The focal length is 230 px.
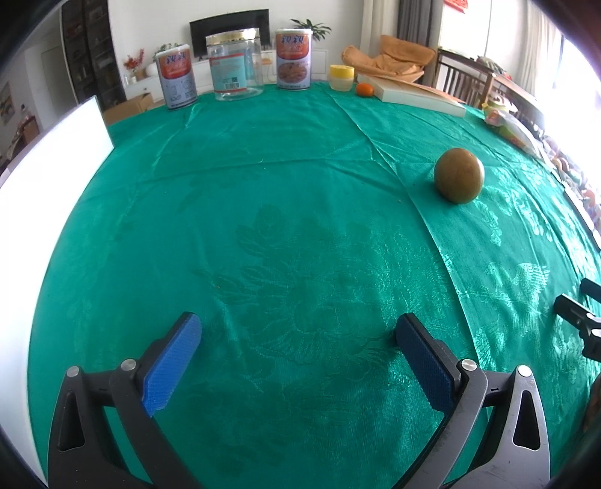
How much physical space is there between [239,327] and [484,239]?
19.2 cm

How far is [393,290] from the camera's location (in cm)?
12.3

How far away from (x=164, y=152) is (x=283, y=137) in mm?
140

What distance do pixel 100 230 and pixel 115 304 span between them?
0.286 ft

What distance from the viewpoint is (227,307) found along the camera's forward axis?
4.64 inches

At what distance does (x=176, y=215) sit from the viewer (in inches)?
6.28

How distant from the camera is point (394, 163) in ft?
0.655

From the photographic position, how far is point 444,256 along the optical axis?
0.136 meters

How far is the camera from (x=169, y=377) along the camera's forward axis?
2.85 inches

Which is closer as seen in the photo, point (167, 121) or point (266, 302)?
point (266, 302)

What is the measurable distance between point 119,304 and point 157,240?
53mm

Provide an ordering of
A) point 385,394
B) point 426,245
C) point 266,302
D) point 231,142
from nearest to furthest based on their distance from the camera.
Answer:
point 385,394 → point 266,302 → point 426,245 → point 231,142

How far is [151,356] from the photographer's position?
6.9 centimetres

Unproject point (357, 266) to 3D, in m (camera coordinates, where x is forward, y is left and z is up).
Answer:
(0.133, -0.035, -0.010)

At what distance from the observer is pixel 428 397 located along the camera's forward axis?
0.067 meters

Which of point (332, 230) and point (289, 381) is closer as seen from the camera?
point (289, 381)

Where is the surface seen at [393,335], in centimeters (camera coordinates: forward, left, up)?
(10.8, -5.0, -4.5)

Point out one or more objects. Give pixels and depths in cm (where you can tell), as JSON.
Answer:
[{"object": "white board", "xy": [41, 181]}, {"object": "small orange fruit", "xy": [364, 90], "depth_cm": 32.0}, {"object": "green tablecloth", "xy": [263, 226], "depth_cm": 15.1}, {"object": "clear jar", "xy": [236, 64]}, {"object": "yellow-lidded tub", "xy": [341, 77], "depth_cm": 33.0}, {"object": "large brownish-green round fruit", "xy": [458, 175], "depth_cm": 14.6}]
